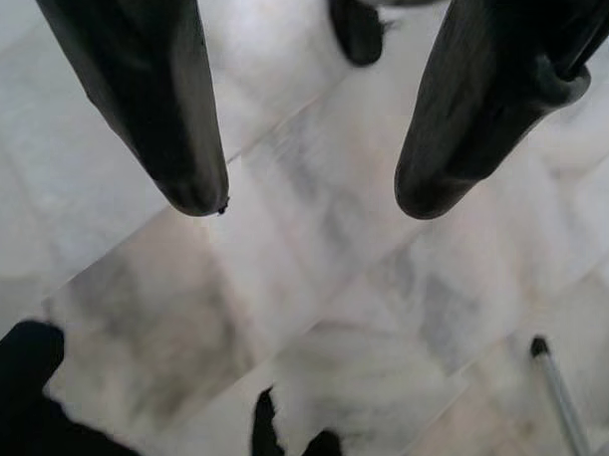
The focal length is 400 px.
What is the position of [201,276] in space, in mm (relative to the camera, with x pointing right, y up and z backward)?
(-168, -80, -649)

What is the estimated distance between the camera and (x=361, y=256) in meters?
0.661

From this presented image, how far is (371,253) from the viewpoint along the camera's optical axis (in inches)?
26.04

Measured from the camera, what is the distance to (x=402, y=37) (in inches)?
24.18

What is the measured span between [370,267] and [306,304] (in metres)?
0.124

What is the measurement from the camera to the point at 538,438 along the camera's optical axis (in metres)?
0.771

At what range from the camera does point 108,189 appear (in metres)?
0.620

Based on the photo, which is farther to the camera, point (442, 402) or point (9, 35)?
point (442, 402)

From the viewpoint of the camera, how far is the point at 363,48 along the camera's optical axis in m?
0.604

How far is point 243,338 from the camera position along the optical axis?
67.1 cm

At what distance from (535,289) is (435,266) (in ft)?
0.644

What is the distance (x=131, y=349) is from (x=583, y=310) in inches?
32.01

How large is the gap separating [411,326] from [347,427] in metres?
0.226

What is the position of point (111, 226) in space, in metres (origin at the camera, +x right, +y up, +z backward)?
(-0.306, 0.002, -0.628)

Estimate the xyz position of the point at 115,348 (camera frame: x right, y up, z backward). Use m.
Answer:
(-0.317, -0.203, -0.659)

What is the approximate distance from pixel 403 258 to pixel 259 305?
9.96 inches

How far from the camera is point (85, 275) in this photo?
2.090ft

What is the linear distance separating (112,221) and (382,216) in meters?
0.433

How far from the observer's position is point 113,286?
2.108ft
